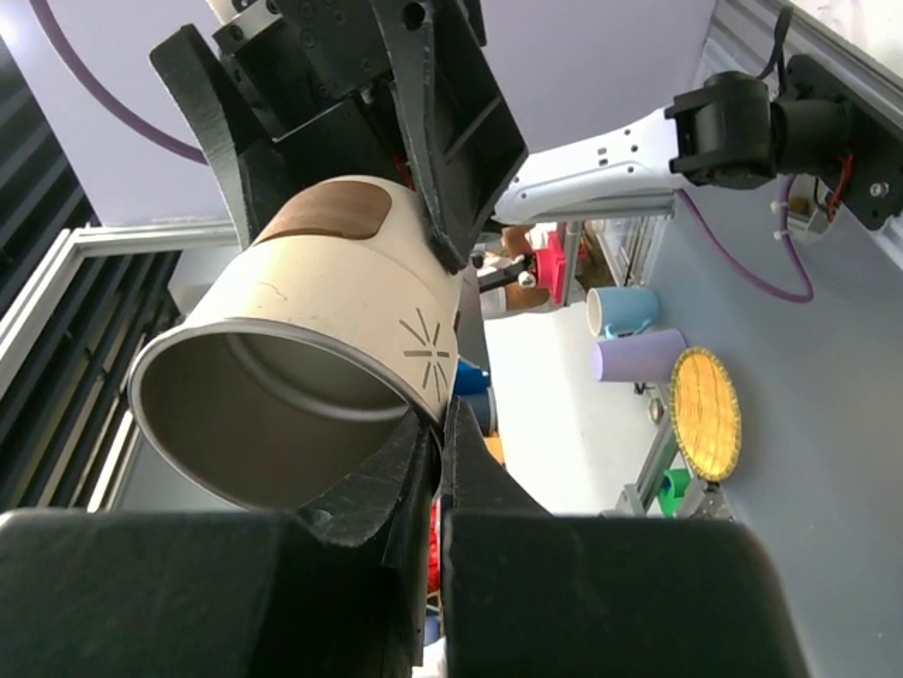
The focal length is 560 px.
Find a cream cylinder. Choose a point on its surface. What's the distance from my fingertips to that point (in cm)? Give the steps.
Where the fingertips would meet: at (442, 405), depth ≈ 14.9 cm
Cream cylinder: at (320, 332), depth ≈ 11.8 cm
Forward = object depth - fingertip depth = 11.8 - 14.9 = -3.1 cm
Right of the fingertips ≈ -2.5 cm
Down from the fingertips ≈ -1.9 cm
Straight-line distance = √(forward² + right² + down²) = √((-3.1)² + (-2.5)² + (-1.9)²) = 4.4 cm
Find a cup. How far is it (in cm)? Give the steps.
Location: (615, 310)
Edges: (587, 312), (659, 312)
Size in pixels = 659 - 587 = 72 px
Physical size ≈ 11.9 cm
Distance = focal length × physical size / size in pixels = 560 × 11.9 / 72 = 92.6 cm
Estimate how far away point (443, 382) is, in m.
0.138
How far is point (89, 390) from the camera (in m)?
2.815
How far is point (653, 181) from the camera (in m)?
0.492
